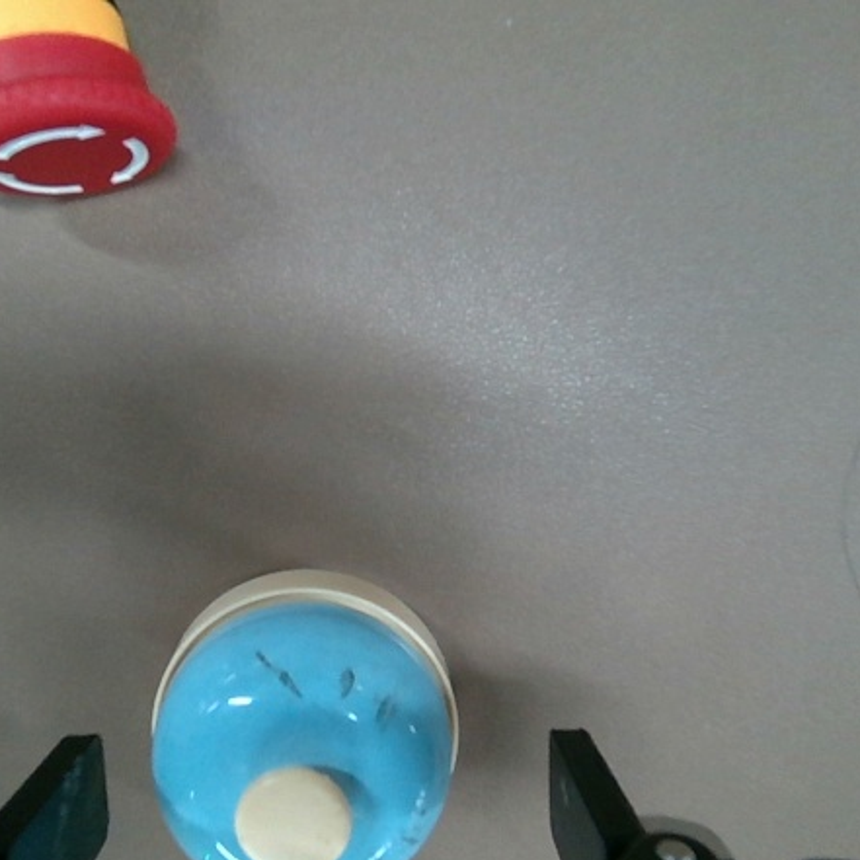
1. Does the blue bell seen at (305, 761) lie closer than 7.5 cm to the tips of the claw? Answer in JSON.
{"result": true}
